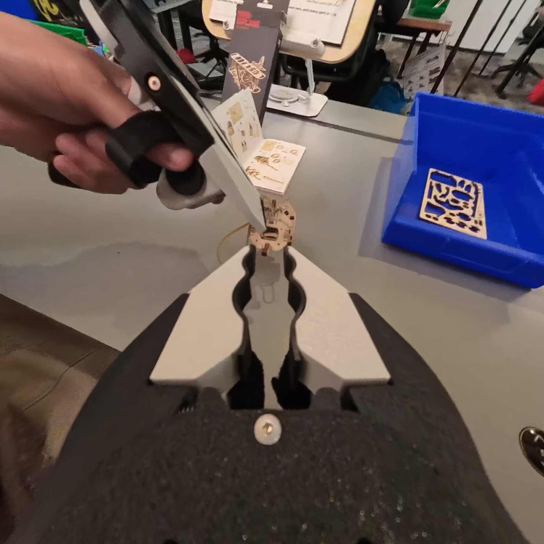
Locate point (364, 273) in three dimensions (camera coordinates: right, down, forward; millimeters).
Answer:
(112, 2, 276)

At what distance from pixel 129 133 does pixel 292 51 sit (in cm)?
50.2

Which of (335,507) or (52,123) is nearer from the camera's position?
(335,507)

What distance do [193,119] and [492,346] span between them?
0.326m

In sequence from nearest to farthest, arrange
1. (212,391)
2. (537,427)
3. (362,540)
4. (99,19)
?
(362,540), (212,391), (99,19), (537,427)

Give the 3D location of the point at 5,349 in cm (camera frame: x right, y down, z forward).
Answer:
(-31.3, 9.1, 26.8)

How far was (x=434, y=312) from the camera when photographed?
9.83 inches

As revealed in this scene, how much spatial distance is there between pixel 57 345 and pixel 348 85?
8.090 ft

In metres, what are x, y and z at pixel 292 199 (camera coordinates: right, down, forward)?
(0.032, -0.112, 0.353)

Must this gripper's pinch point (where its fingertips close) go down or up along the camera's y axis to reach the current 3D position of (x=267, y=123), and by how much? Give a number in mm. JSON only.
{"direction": "up", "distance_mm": 319}

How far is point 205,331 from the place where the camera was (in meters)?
0.078

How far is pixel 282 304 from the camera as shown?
24.4cm

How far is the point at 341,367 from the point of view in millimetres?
67

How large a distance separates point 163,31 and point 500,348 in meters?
3.398

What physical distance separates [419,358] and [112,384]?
0.088 meters

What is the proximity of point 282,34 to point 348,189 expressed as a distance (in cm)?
32.6

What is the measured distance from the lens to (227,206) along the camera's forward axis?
1.093ft

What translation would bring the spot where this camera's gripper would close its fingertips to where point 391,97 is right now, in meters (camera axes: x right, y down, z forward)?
(0.971, -1.408, 1.707)

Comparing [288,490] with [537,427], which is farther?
[537,427]

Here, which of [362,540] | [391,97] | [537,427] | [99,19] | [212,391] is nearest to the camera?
[362,540]

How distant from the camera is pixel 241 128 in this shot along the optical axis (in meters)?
0.389

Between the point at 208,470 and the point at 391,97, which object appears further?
the point at 391,97

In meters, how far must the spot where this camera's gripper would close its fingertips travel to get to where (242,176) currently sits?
0.053

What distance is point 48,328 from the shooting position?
250mm

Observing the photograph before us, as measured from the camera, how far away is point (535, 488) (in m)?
0.167

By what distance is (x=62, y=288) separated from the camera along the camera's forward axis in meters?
0.238

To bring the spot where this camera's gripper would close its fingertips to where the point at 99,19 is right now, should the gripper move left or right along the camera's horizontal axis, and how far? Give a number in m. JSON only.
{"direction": "left", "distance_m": 0.087}
